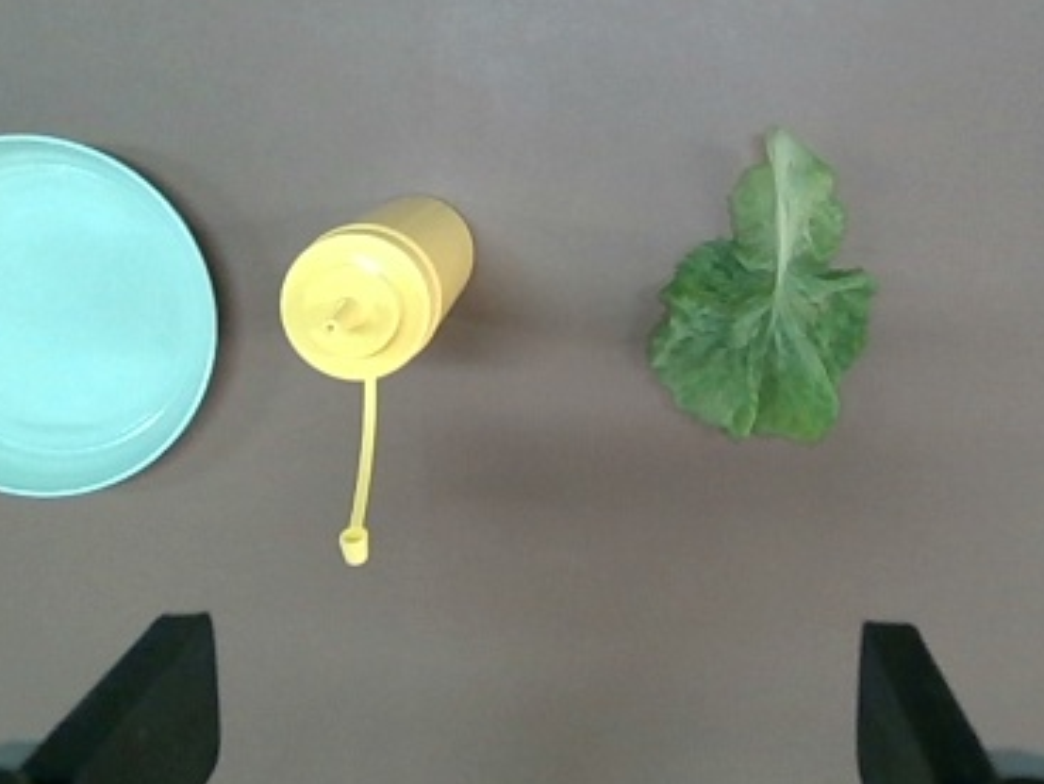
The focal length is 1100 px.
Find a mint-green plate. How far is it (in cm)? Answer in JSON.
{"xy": [32, 309], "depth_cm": 60.1}
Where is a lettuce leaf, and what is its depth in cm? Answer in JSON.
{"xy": [756, 343], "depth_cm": 59.6}
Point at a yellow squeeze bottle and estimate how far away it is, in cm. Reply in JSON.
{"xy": [372, 290], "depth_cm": 43.6}
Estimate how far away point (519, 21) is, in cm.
58.9
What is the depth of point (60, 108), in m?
0.596
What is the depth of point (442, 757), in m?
0.646
